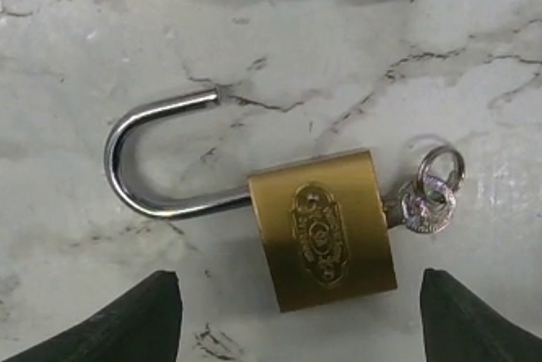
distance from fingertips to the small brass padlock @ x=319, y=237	16 mm.
